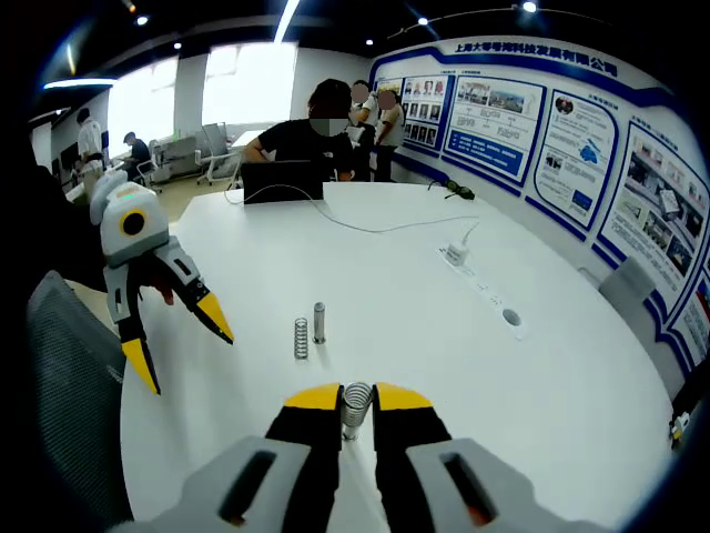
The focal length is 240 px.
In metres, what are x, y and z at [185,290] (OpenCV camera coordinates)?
(-0.156, 0.014, 0.169)

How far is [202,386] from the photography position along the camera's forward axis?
19.0 cm

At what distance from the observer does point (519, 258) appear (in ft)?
1.758

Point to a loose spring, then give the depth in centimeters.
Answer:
(301, 338), 26.1 centimeters

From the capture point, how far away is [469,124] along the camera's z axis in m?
1.976

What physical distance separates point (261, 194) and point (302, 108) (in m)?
4.258

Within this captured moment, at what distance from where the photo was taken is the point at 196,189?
2.772m

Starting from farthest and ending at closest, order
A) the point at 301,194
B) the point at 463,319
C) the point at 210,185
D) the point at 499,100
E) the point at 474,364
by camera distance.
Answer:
the point at 210,185, the point at 499,100, the point at 301,194, the point at 463,319, the point at 474,364

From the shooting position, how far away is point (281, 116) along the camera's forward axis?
11.459 feet

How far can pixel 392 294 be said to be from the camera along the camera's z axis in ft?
1.162

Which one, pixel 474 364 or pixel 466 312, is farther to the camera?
pixel 466 312

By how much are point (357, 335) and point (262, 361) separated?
0.120m

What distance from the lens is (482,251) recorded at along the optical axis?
520 millimetres

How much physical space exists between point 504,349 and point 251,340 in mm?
349

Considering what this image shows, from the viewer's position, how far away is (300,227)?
0.490 meters

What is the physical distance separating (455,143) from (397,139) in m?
0.730

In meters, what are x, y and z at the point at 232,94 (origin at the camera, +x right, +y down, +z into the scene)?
(-2.283, -3.245, 2.812)

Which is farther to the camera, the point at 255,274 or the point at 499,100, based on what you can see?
the point at 499,100
